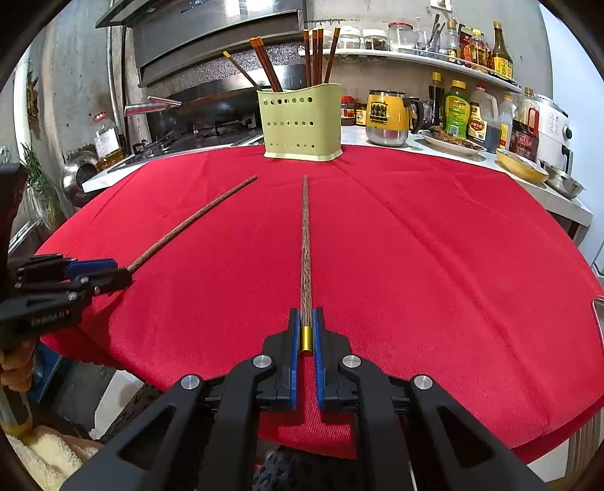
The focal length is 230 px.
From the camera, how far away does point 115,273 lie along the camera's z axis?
5.66 inches

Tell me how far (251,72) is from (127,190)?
71.5 cm

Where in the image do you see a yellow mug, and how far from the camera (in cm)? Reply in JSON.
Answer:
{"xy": [387, 117], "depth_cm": 41.6}

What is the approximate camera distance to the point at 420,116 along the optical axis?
1.278 ft

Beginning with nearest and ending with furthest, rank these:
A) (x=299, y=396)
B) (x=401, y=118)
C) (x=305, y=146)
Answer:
(x=299, y=396)
(x=305, y=146)
(x=401, y=118)

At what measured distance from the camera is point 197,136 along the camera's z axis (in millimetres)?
706

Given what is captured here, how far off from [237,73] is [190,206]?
0.85 meters

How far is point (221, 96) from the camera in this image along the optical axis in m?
0.52

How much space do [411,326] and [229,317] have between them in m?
0.11

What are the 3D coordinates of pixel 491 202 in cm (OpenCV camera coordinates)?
(26.9, -8.0, 24.7)

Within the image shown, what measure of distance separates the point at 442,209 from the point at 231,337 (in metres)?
0.25

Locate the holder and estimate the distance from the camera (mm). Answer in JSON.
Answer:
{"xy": [302, 121], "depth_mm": 336}

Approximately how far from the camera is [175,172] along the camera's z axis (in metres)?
0.41

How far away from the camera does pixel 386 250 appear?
0.18m

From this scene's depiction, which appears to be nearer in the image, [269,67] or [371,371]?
[371,371]

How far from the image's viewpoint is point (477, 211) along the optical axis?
22.9 centimetres

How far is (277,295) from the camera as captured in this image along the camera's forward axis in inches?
6.00

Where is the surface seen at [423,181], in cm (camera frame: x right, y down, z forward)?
(17.1, -11.0, 29.2)

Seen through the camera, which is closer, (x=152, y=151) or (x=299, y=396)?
(x=299, y=396)
